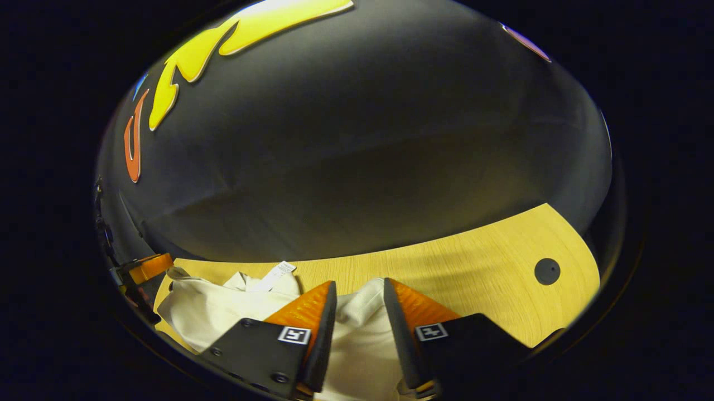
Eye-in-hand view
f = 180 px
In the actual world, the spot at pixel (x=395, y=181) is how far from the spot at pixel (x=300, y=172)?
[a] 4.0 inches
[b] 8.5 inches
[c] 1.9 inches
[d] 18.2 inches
[a] 4.0 inches
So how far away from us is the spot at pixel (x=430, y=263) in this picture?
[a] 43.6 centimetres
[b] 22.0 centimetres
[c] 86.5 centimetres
[b] 22.0 centimetres
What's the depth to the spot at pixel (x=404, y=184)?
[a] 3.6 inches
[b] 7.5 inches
[b] 7.5 inches
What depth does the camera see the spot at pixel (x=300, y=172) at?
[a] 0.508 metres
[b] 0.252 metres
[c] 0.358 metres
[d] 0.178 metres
[d] 0.178 metres
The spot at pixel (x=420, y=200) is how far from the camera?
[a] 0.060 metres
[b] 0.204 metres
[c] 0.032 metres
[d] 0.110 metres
[b] 0.204 metres
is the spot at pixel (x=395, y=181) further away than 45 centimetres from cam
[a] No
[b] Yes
[a] No
